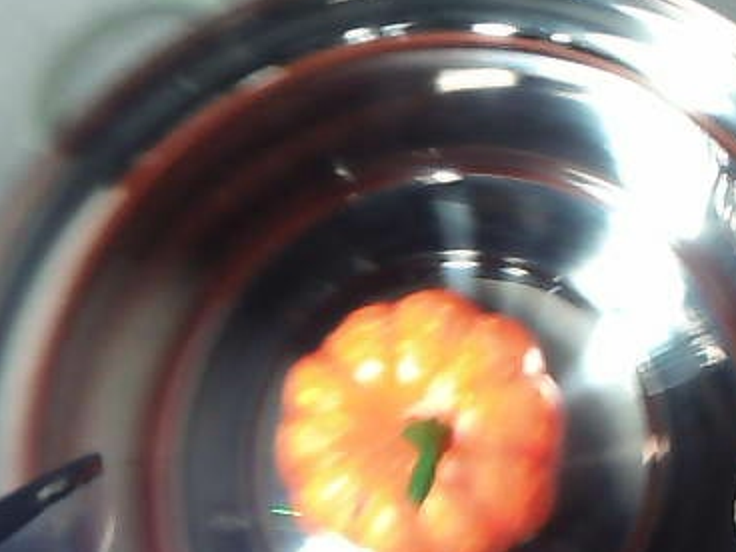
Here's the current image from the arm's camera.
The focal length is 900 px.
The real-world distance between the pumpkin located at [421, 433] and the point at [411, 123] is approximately 9 cm.
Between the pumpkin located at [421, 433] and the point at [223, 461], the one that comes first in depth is the pumpkin located at [421, 433].
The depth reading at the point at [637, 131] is 24 cm.
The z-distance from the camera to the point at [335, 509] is 23 cm.
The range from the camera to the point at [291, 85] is 25 cm.
